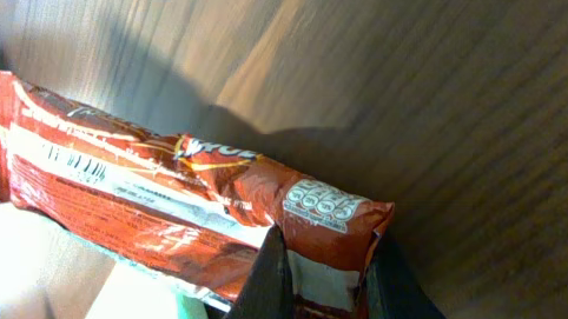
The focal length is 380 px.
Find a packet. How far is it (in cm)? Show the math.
Location: (176, 200)
Edge pixels: (149, 270), (193, 136)
Size in pixels = √((193 − 149)² + (270 − 136)²) = 141 px
Real size ≈ 4.2 cm
Depth = focal length × real size ÷ size in pixels = 380 × 4.2 ÷ 141 = 11.3 cm
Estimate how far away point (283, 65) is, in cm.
11.4
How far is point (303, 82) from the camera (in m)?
0.110
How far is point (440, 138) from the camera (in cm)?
8.6
